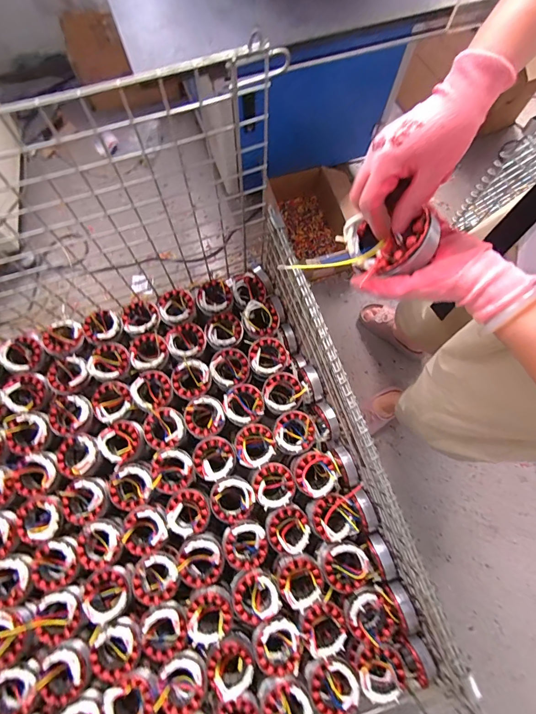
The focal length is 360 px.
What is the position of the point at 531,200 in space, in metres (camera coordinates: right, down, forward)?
(0.287, -0.171, 0.388)

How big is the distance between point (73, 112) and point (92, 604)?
5.507 ft

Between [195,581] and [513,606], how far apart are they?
95.1cm

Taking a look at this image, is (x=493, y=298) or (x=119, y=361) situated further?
(x=119, y=361)

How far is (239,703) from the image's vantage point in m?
0.64

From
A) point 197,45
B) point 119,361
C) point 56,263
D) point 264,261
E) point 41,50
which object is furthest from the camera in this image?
point 41,50

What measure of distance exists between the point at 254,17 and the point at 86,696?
3.798 ft

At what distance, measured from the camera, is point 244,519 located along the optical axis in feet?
2.35

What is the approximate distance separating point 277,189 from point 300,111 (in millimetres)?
262

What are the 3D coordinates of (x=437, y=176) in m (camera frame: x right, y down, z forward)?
(0.148, -0.157, 0.309)

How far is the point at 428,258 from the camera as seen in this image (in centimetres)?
34.9

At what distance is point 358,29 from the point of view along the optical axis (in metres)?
0.53

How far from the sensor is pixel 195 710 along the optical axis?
631 mm

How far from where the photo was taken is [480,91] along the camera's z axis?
280 mm

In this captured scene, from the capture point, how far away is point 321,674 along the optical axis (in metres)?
0.64

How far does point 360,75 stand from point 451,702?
56.75 inches

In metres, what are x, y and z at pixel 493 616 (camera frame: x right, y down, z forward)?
(0.638, 0.735, 1.005)

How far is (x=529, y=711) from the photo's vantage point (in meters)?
0.93

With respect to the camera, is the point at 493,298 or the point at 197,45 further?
the point at 197,45

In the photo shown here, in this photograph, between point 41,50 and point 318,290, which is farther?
point 41,50

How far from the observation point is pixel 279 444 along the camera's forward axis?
2.435 ft

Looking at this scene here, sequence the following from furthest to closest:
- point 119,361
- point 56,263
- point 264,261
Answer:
point 264,261, point 119,361, point 56,263

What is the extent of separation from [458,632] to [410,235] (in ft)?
3.79
